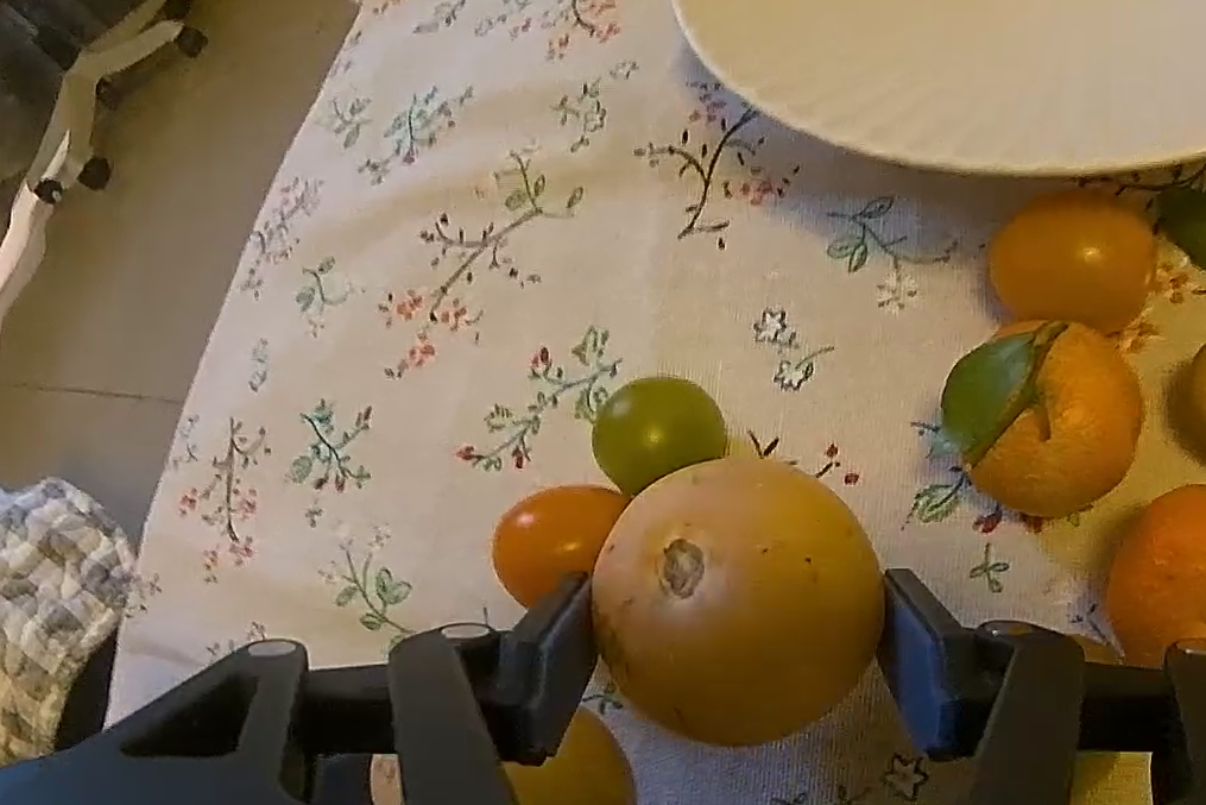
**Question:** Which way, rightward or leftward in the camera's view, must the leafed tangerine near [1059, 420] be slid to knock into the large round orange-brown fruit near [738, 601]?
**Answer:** leftward

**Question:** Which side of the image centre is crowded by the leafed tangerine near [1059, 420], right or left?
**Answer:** right

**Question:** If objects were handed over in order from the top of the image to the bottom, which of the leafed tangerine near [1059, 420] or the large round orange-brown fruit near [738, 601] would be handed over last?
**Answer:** the large round orange-brown fruit

